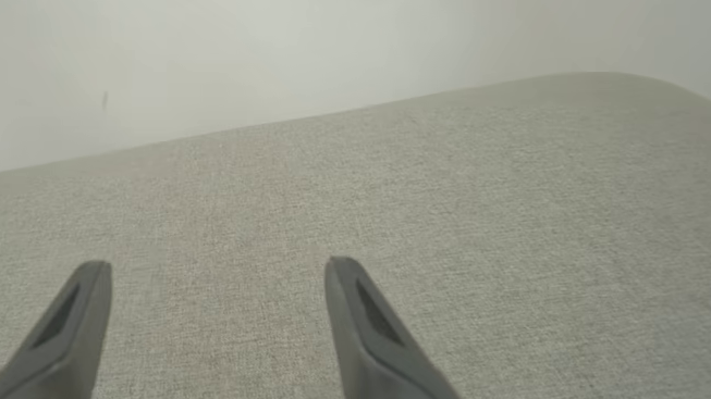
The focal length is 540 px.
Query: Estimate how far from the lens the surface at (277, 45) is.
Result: About 56.1 cm.
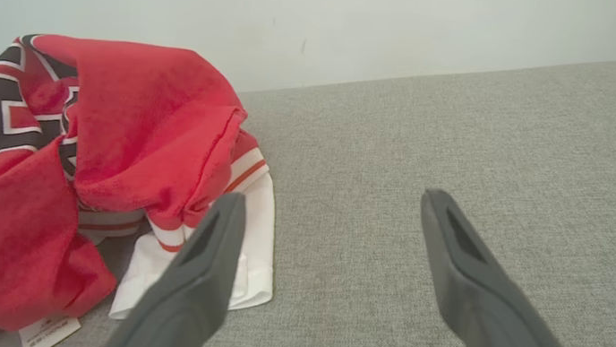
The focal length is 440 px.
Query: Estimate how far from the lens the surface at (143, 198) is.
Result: About 19.9 cm.
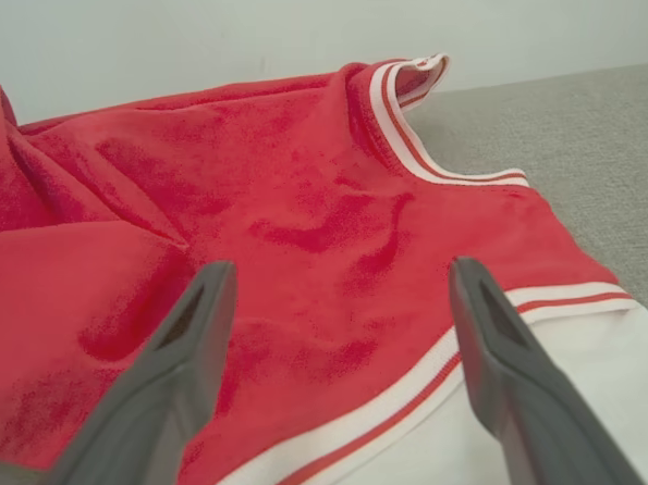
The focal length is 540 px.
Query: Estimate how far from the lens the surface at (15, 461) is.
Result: About 18.1 cm.
